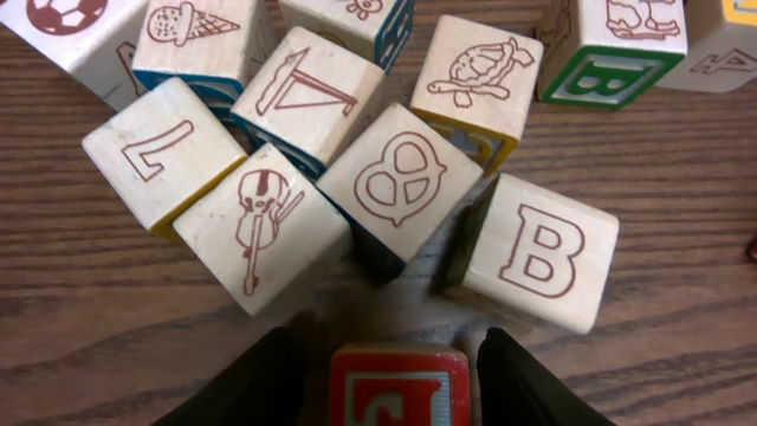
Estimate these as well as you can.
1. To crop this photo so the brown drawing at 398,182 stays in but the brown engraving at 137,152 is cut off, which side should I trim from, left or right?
left
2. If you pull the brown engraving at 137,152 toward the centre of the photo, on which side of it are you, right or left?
right
